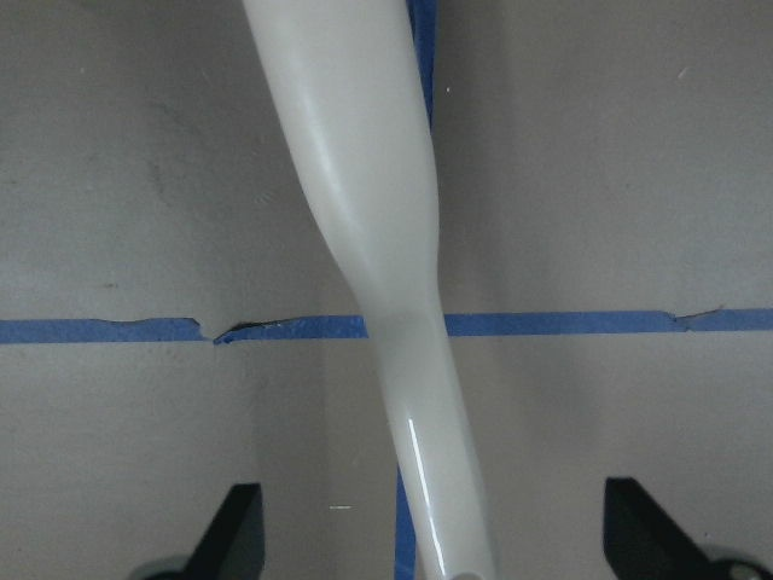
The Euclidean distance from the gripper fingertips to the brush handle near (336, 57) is twelve centimetres.
